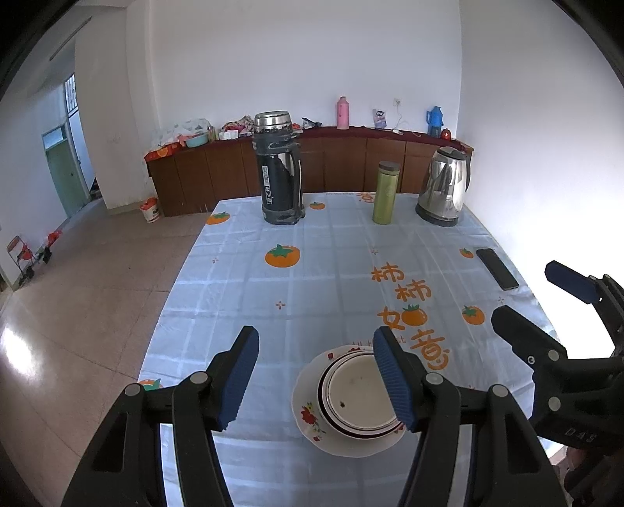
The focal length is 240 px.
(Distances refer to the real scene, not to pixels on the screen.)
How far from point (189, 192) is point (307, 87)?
1.748 meters

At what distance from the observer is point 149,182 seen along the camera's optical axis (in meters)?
2.624

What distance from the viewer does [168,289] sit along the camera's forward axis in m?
1.650

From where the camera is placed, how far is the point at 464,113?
190.9cm

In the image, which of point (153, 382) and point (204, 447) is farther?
point (153, 382)

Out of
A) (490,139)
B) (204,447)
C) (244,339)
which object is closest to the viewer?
(204,447)

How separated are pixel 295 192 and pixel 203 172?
2.105m

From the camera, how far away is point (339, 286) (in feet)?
1.729

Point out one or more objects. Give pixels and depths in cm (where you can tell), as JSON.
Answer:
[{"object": "plate", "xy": [312, 421], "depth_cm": 28.9}, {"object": "bowl", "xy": [357, 398]}, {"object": "shiny kettle", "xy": [445, 191], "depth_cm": 65.8}, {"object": "brown cabinet", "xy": [343, 164], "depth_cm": 224.4}, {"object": "big dark flask", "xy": [279, 172], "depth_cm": 61.7}, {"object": "green bottle", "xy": [386, 193], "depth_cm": 64.7}]

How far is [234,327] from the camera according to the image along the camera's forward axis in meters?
0.453

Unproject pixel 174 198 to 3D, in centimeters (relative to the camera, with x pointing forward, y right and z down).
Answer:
(242.3, -166.1, -83.7)

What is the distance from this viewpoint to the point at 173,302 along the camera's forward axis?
49.9 cm

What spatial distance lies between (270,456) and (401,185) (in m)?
2.610

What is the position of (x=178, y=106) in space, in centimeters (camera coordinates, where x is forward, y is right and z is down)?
(201.5, -160.7, -192.5)

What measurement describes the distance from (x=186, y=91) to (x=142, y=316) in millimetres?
2461

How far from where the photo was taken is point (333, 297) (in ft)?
1.654

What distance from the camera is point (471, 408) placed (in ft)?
0.215

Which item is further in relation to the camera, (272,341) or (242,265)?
(242,265)
